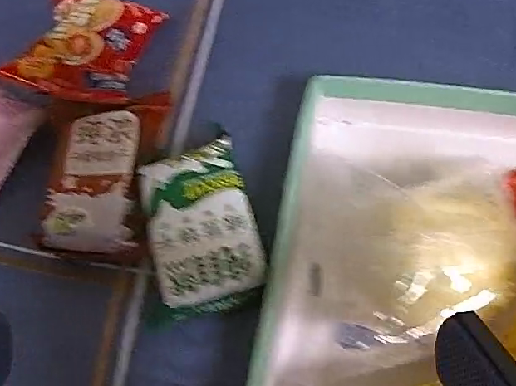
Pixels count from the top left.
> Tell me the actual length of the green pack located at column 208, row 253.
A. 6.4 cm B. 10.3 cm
A
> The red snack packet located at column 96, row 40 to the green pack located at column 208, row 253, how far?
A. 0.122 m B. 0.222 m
A
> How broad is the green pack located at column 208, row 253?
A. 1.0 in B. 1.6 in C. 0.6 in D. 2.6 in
B
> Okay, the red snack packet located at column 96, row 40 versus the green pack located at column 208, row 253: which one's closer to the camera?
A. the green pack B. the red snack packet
A
